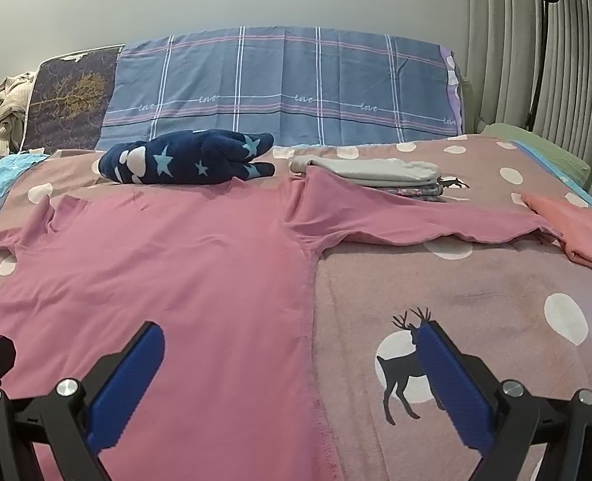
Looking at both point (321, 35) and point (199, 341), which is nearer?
point (199, 341)

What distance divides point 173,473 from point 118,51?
1.455 metres

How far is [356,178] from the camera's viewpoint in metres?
0.447

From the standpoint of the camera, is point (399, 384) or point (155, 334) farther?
point (399, 384)

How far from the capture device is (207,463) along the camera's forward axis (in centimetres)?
14.8

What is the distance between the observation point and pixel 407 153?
33.07 inches

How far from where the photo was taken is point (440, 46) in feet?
3.646

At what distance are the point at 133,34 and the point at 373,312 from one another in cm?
146.3

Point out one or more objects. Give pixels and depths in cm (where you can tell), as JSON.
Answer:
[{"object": "folded salmon garment", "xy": [585, 238]}, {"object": "bed", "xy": [514, 329], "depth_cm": 23.7}]

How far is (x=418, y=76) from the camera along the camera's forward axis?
43.41 inches

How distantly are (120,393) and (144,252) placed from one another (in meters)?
0.293

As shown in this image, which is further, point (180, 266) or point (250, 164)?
point (250, 164)

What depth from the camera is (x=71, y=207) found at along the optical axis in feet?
1.398

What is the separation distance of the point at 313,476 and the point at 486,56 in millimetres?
1768

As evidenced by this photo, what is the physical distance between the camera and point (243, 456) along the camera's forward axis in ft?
0.509

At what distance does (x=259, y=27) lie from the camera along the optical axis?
1.036m

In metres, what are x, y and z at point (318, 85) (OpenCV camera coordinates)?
(0.085, -0.581, 1.060)

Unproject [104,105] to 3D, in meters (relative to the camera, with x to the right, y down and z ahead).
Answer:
(-0.773, -0.543, 0.988)
